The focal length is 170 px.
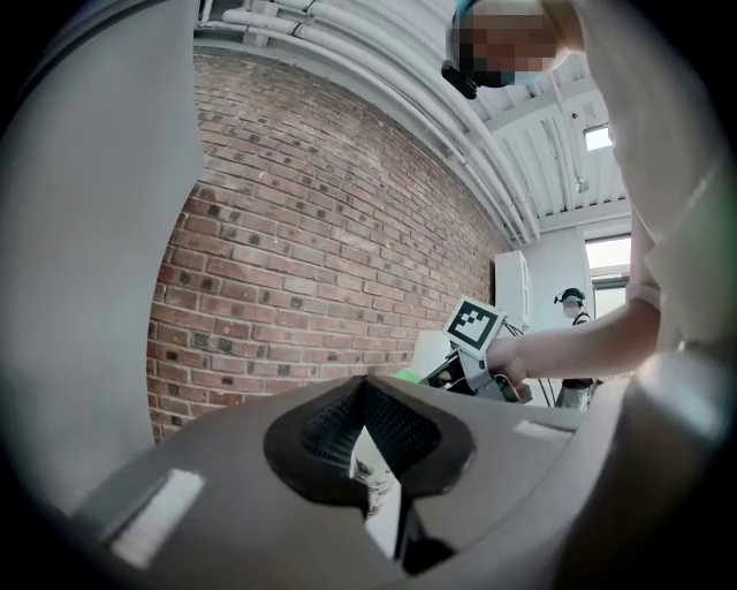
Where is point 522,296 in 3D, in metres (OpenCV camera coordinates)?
(1.436, 0.044, 1.290)

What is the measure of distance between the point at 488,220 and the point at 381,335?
2037 mm

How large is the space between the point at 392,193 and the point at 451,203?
713 millimetres

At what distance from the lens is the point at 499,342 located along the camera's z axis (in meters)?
0.201

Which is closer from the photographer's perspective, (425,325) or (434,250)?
(425,325)

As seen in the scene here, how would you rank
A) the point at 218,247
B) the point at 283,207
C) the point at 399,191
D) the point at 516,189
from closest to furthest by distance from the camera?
1. the point at 218,247
2. the point at 283,207
3. the point at 399,191
4. the point at 516,189

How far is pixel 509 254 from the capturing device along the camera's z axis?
4.756 feet

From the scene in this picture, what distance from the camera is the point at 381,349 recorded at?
0.760 m

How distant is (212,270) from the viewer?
43.0 centimetres

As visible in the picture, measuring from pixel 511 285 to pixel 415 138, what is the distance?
1.559 metres

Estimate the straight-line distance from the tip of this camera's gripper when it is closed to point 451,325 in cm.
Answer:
15.9

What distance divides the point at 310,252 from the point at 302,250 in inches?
1.20

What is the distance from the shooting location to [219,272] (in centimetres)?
44.2

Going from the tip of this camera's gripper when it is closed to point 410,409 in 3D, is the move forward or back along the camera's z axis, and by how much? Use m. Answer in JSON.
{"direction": "back", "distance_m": 0.039}

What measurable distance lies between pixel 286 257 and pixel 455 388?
1.927ft

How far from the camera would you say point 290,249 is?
1.869 feet

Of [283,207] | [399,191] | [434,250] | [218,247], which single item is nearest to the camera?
[218,247]

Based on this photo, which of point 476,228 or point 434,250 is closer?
point 434,250

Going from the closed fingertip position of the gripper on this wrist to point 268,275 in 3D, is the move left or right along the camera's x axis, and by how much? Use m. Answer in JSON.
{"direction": "left", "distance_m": 0.327}

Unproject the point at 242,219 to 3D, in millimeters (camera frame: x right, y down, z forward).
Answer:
(-410, -241, 482)

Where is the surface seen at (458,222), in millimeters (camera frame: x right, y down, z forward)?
(762, -570, 1283)

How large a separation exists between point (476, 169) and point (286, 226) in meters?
1.887

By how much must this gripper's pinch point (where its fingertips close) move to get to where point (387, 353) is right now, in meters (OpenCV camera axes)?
(0.090, 0.230, 0.667)

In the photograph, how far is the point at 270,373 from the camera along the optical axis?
0.505m

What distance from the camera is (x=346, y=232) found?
69.5 cm

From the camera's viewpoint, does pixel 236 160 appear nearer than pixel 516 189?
Yes

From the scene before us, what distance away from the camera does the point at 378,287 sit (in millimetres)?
769
